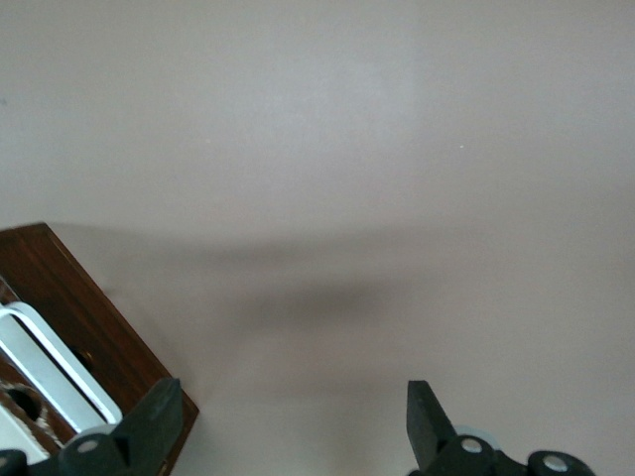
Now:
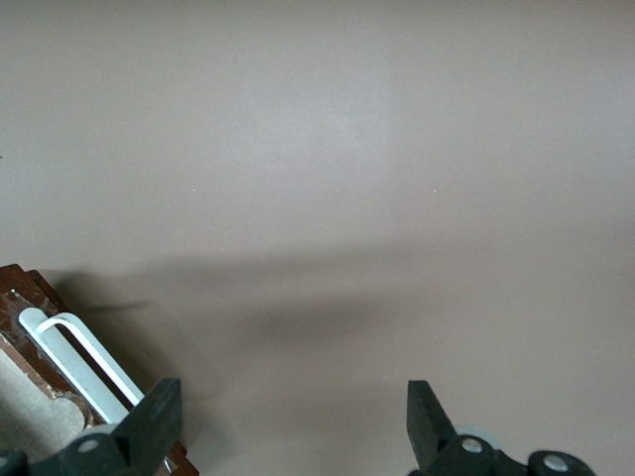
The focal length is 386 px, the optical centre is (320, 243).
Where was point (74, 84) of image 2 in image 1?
[80, 22]
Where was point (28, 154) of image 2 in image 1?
[32, 98]
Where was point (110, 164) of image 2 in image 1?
[119, 111]
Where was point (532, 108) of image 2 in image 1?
[570, 57]
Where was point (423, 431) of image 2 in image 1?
on the gripper
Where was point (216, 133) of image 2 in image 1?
[232, 79]
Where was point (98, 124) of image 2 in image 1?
[106, 67]
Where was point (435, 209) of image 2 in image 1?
[460, 166]
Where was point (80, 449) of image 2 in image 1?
on the gripper
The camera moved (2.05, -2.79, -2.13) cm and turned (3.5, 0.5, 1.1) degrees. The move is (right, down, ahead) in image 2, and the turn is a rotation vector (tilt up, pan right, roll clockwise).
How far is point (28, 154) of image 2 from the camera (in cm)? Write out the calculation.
In image 1: (32, 98)
Lens distortion: small
Corrected for the turn = (32, 98) rotated by (-3.5, -0.5, -1.1) degrees = (30, 129)
Parallax in y = 129 - 154 = -25 px
Pixels from centre = 129 - 243 = -114 px
Depth = (focal length * move down - pixels from centre * move ahead) / parallax = (386 * (-2.79) - (-114) * (-2.13)) / (-25) = (-1076.94 - 242.82) / (-25) = -1319.76 / (-25) = 52.8 cm
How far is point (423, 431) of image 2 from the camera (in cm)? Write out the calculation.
In image 1: it moves with the camera, so can't triangulate
Depth by eye ≈ 12.4 cm
